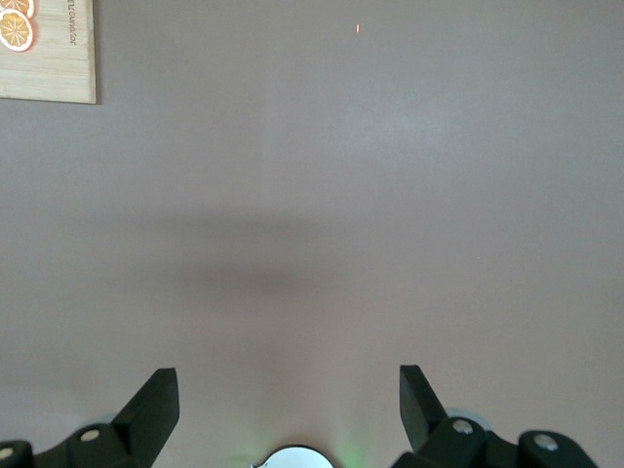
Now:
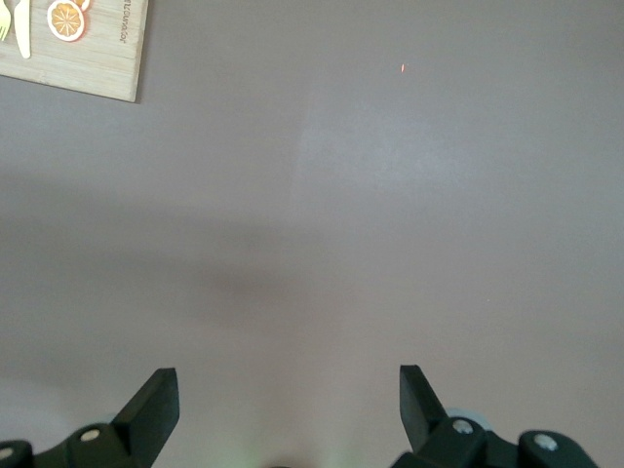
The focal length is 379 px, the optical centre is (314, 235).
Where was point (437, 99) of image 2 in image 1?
[398, 56]
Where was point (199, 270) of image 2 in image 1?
[183, 262]
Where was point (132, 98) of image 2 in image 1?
[92, 100]
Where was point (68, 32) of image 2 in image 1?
[19, 42]
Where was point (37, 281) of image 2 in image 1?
[33, 292]
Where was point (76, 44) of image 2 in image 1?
[29, 53]
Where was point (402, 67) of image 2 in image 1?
[357, 27]
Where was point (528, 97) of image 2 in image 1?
[495, 38]
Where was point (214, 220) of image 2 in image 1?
[190, 211]
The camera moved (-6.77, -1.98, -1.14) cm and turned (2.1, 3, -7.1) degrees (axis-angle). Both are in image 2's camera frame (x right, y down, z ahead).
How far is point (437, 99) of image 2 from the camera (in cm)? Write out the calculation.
Same point in image 1: (398, 56)
Lens distortion: small
Without the rotation = (398, 56) rotated by (-2.1, -3, 7.1) degrees = (396, 85)
Parallax in x = 396 - 437 = -41 px
Pixels from centre = 396 - 314 = 82 px
Depth = (focal length · move right - pixels from centre · move ahead) / parallax = (379 · (-6.77) - 82 · (-1.14)) / (-41) = (-2565.83 - (-93.48)) / (-41) = -2472.35 / (-41) = 60.3 cm
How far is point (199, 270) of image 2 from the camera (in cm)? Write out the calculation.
Same point in image 1: (183, 262)
Lens distortion: small
Without the rotation = (183, 262) rotated by (-2.1, -3, 7.1) degrees = (157, 259)
Parallax in x = 157 - 199 = -42 px
Pixels from centre = 157 - 314 = -157 px
Depth = (focal length · move right - pixels from centre · move ahead) / parallax = (379 · (-6.77) - (-157) · (-1.14)) / (-42) = (-2565.83 - 178.98) / (-42) = -2744.81 / (-42) = 65.4 cm
